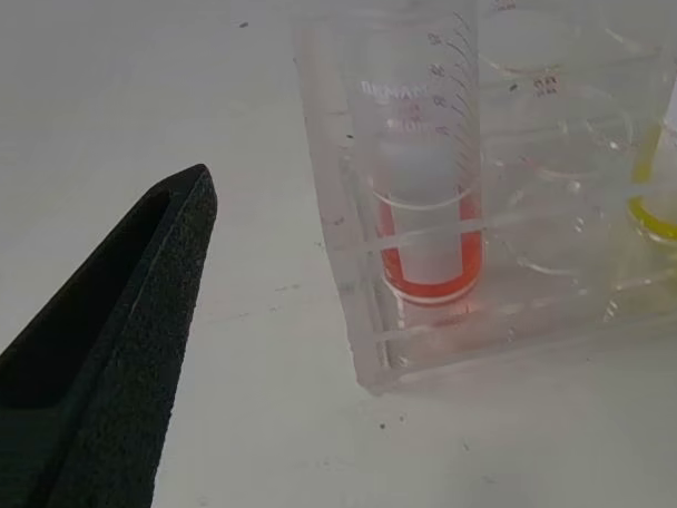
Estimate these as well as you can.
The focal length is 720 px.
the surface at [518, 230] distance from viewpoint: 243 millimeters
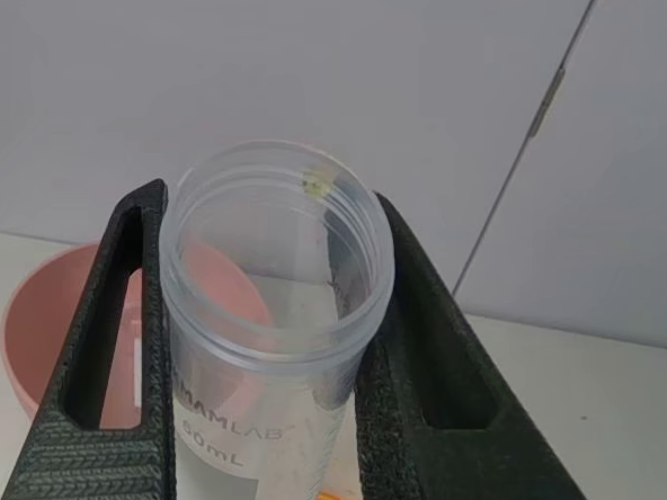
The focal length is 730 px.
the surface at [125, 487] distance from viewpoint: 70 millimeters
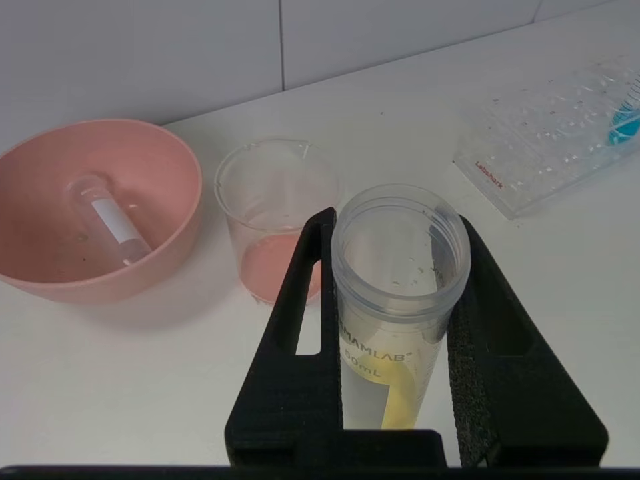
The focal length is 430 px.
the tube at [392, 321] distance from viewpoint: 95 millimeters
